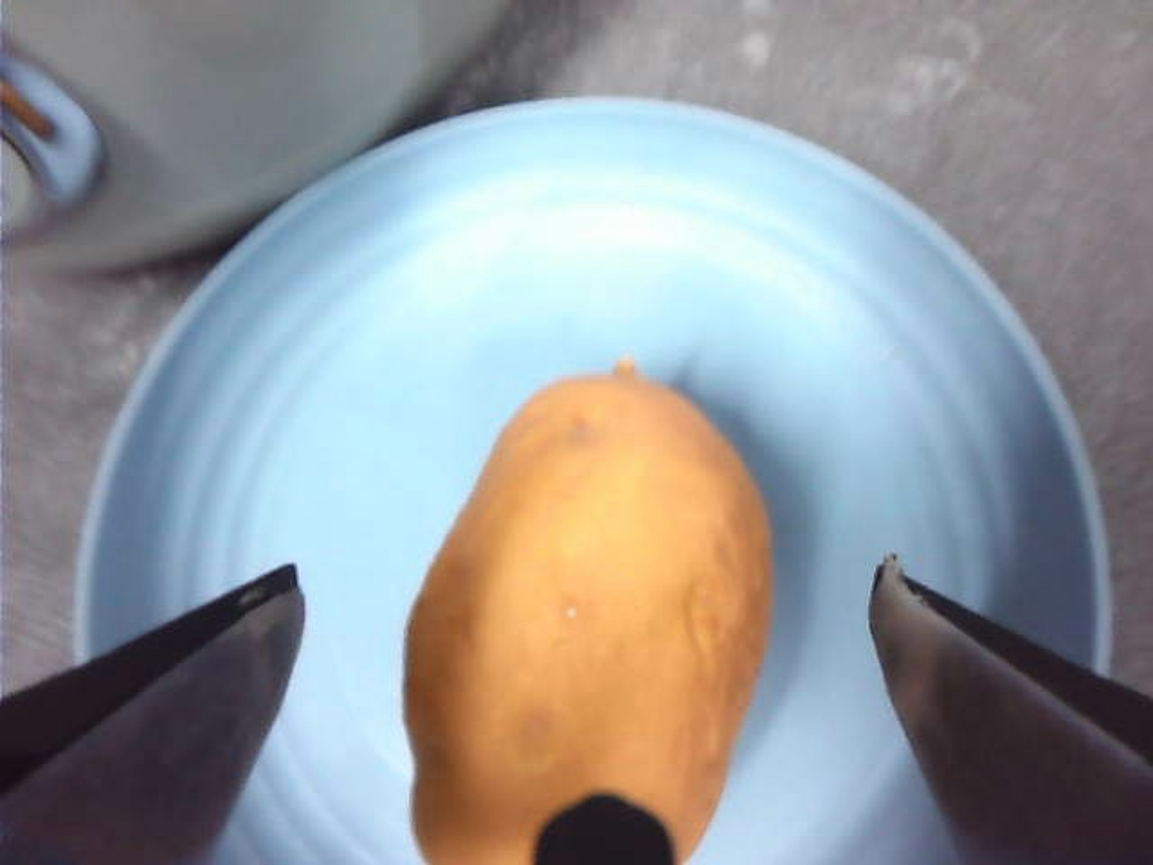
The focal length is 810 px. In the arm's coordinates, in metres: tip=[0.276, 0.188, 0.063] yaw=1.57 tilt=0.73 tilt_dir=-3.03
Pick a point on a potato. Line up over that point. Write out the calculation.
Potato: at (595, 613)
Going straight down, the gripper lands at: (590, 587)
Gap right in the image ≈ 0.001 m
Gap up in the image ≈ -0.005 m
Image right, in the arm's axes = (cos(yaw), sin(yaw)) = (cos(1.57), sin(1.57)) = (0.001, 1.000)
Image up, in the arm's axes = (-sin(yaw), cos(yaw)) = (-1.000, 0.001)
Move = gap right * image right + gap up * image up = 0.001 * (0.001, 1.000) + (-0.005) * (-1.000, 0.001) = (0.005, 0.001) m
Goal = tip + move = (0.276, 0.188) + (0.005, 0.001) = (0.281, 0.189) m
Distance to move = sqrt(0.005^2 + 0.001^2) = 0.005 m
Lined up before the move (within 0.02 m)? 0.005 < 0.02, so yes
